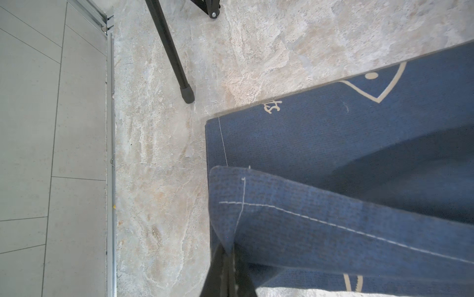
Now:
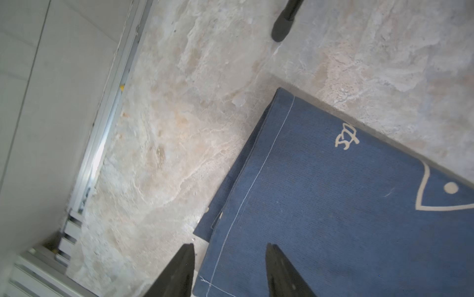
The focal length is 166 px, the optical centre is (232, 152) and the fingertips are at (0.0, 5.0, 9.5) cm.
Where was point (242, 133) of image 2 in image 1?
[204, 170]
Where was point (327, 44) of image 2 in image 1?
[221, 81]
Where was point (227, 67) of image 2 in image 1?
[171, 139]
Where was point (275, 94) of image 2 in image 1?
[206, 125]
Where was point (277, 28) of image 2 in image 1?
[184, 96]
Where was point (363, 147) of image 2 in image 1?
[287, 101]
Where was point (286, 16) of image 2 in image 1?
[183, 87]
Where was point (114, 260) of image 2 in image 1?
out of view
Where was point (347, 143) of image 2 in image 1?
[275, 106]
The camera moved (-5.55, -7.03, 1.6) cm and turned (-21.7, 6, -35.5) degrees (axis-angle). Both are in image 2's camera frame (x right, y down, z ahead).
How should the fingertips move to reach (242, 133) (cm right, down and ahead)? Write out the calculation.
Match in image 1: (204, 170)
Lens distortion: small
Corrected for the turn = (204, 170) rotated by (21.7, -6, 35.5) degrees = (199, 82)
Parallax in y = 82 - 133 = -51 px
Pixels from centre = 82 - 152 = -70 px
Depth = (focal length × move down - pixels from centre × move ahead) / parallax = (166 × (-7.03) - (-70) × 1.6) / (-51) = (-1166.98 - (-112)) / (-51) = -1054.98 / (-51) = 20.7 cm
Right of the camera ≈ 1.3 cm
Down from the camera ≈ -2.2 cm
From the fingertips = (right, down, depth) - fingertips = (1.3, -2.2, 20.7) - (0.0, 5.0, 9.5) = (1.3, -7.2, 11.2) cm
Between the fingers? no
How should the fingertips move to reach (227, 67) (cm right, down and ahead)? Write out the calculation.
Match in image 1: (171, 139)
Lens distortion: small, but non-square pixels can throw off triangulation
Depth by eye ≈ 20.0 cm
Right of the camera ≈ -0.7 cm
Down from the camera ≈ -9.6 cm
From the fingertips = (right, down, depth) - fingertips = (-0.7, -9.6, 20.0) - (0.0, 5.0, 9.5) = (-0.7, -14.6, 10.5) cm
Between the fingers? no
